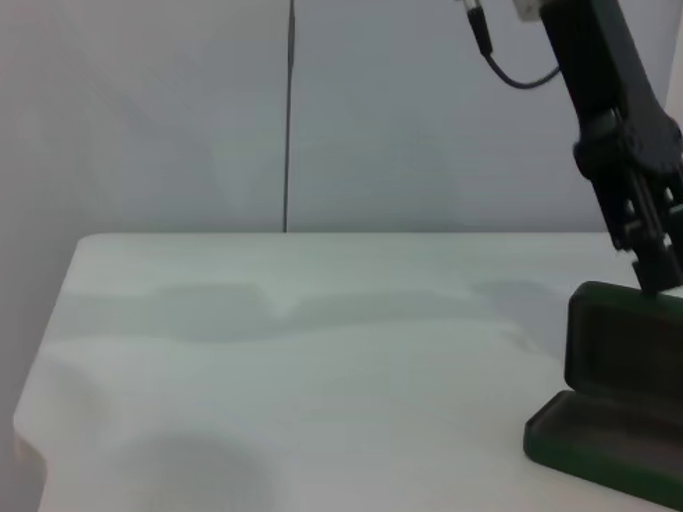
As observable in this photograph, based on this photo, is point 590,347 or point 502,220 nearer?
point 590,347

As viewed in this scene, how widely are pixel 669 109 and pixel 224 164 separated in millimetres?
450

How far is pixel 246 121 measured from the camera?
779 mm

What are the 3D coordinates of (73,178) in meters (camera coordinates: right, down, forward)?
(-0.244, -0.070, 0.763)

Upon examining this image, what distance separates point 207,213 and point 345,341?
0.917ft

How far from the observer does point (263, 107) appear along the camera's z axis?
0.778 m

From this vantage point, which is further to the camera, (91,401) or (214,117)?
(214,117)

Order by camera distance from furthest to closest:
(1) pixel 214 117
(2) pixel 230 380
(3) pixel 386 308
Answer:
(1) pixel 214 117 → (3) pixel 386 308 → (2) pixel 230 380

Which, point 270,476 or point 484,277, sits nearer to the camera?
point 270,476

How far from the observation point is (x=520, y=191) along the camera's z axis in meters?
0.871

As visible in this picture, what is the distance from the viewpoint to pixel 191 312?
1.964 feet

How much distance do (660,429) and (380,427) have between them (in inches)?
5.78

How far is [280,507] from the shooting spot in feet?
1.254

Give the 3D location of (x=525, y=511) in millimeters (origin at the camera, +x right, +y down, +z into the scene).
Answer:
(86, 121, 399)

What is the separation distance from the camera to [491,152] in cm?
84.8

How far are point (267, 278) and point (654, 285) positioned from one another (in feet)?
1.060

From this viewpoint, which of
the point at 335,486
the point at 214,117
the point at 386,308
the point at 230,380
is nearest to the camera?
the point at 335,486

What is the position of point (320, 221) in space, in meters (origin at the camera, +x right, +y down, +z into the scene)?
(-0.021, -0.034, 0.828)

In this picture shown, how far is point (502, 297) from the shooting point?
690 mm

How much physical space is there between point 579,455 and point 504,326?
205 mm

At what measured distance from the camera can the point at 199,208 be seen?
0.797m

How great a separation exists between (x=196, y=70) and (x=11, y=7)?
0.159 m

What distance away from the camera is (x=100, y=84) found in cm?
74.0
